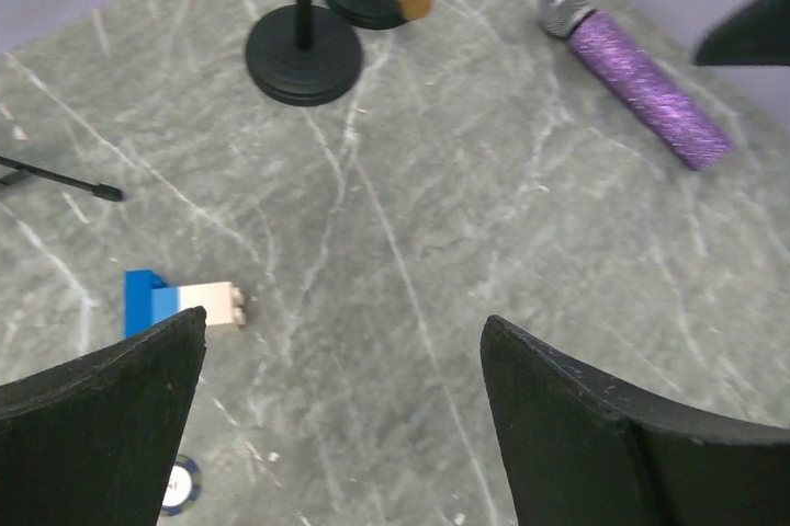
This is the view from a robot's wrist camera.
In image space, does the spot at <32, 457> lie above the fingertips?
No.
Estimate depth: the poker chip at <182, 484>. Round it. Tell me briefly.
From the viewpoint of this photo, the poker chip at <182, 484> is 33 cm away.
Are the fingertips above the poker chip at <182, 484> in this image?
Yes.
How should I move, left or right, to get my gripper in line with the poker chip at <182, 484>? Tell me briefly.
The poker chip at <182, 484> is positioned to the gripper's left.
